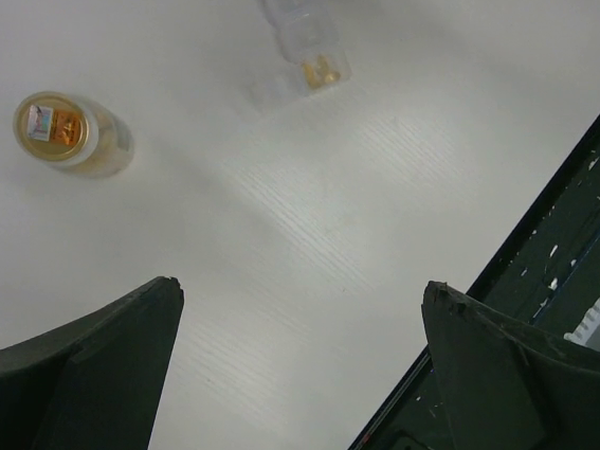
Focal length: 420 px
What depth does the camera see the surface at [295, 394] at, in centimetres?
Roughly 36.5cm
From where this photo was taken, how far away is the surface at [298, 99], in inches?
Roughly 13.5in
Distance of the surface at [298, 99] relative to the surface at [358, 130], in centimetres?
Roughly 5.7cm
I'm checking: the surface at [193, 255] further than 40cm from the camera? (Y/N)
N
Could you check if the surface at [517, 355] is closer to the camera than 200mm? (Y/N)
Y
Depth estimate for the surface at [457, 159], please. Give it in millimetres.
Roughly 375mm
